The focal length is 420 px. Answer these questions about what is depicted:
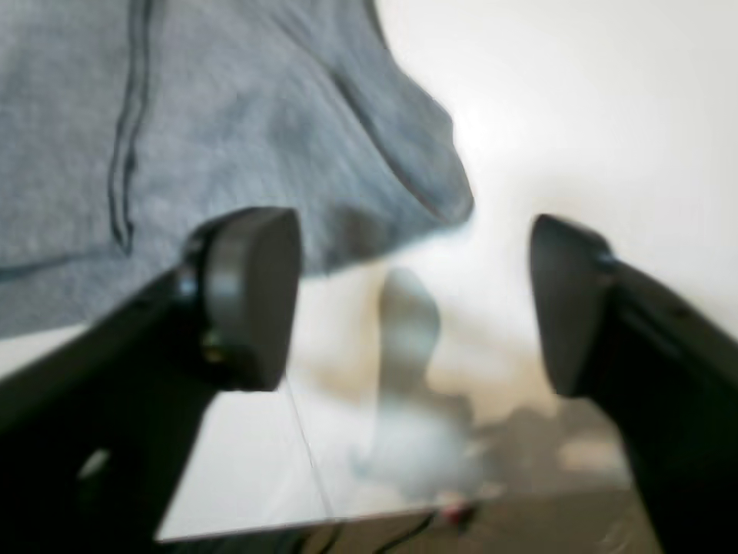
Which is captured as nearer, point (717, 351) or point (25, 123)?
point (717, 351)

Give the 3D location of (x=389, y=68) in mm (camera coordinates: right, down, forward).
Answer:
(9, -83, 169)

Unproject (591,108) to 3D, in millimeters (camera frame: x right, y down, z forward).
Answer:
(83, -62, 148)

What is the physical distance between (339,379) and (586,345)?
0.130 meters

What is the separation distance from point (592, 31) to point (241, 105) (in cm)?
14.7

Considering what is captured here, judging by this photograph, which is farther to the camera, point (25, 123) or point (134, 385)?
point (25, 123)

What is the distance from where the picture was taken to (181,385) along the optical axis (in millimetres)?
78

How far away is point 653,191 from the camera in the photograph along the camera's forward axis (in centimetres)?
14.3

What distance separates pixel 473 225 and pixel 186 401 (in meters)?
0.122

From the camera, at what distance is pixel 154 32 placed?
0.678 ft

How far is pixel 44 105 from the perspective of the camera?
22.6cm

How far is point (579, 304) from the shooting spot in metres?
0.079

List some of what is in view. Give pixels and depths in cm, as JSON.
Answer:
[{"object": "table", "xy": [686, 115], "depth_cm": 13.8}]

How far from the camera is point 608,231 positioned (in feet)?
0.490

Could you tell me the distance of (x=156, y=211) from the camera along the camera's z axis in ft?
0.707

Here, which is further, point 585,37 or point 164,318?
point 585,37

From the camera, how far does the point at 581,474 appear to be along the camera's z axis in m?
0.158

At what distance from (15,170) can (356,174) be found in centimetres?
17.9
